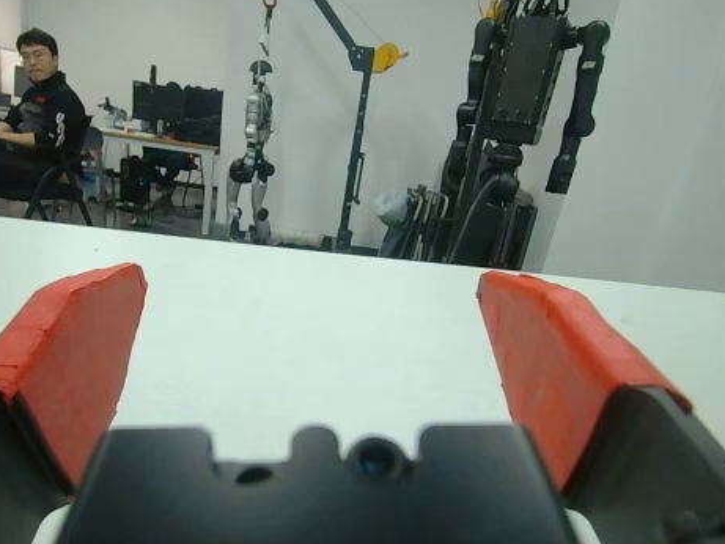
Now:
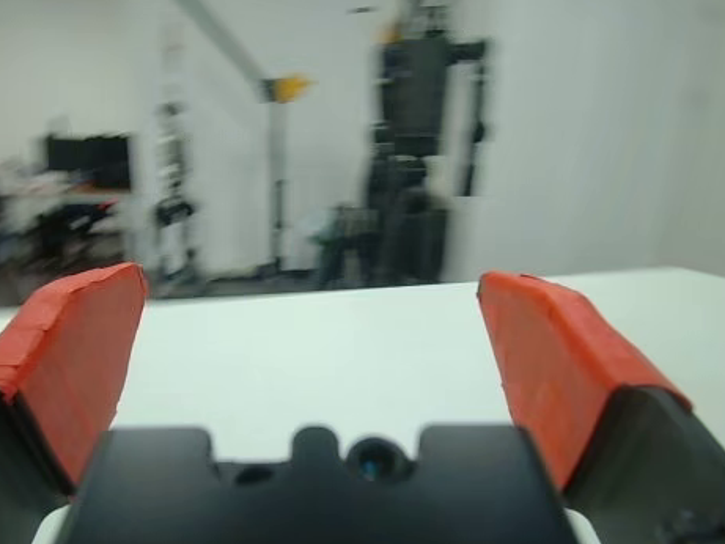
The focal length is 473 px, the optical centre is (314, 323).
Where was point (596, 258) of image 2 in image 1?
[687, 280]
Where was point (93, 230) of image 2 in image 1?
[178, 178]
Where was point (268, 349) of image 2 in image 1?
[314, 302]
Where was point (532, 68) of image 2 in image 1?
[651, 64]
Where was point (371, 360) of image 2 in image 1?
[417, 329]
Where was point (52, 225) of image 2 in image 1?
[143, 168]
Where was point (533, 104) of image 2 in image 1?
[646, 103]
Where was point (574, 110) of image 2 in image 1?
[691, 116]
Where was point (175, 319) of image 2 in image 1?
[231, 262]
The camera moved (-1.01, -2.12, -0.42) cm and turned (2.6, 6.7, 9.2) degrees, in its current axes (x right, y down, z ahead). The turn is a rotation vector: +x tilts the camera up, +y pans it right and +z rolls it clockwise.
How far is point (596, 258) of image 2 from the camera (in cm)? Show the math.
Same point in image 1: (687, 280)
Lens distortion: small
With the camera's turn undone = (687, 280) rotated by (-2.6, -6.7, -9.2) degrees = (594, 254)
Parallax in y = 254 - 258 = -4 px, too small to triangulate
Estimated depth: about 288.7 cm
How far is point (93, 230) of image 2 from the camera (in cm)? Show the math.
Same point in image 1: (178, 178)
Lens distortion: small
With the camera's turn undone = (178, 178) rotated by (-2.6, -6.7, -9.2) degrees = (97, 224)
Parallax in y = 224 - 230 = -6 px, too small to triangulate
Estimated depth: about 307.8 cm
